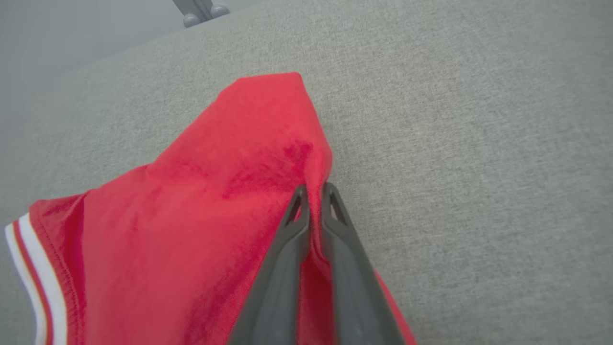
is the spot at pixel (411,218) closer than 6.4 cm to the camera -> Nope
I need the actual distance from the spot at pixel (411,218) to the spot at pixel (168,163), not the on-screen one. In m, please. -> 0.15 m
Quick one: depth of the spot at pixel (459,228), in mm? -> 129 mm
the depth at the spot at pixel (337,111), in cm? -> 17 cm
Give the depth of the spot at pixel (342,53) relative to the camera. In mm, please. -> 192 mm
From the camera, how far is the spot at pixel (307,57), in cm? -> 20 cm
